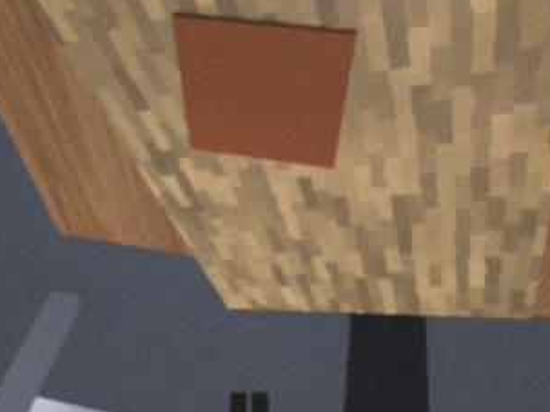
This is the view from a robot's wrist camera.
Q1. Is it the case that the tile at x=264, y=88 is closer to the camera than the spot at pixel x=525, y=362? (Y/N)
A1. Y

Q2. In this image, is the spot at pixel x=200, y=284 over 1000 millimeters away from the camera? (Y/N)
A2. Y

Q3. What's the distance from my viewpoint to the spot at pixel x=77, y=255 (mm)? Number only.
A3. 2285

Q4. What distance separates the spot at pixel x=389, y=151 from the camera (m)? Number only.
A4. 0.329

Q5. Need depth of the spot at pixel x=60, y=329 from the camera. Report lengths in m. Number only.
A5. 2.494

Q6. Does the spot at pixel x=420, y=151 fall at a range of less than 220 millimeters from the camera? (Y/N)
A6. N

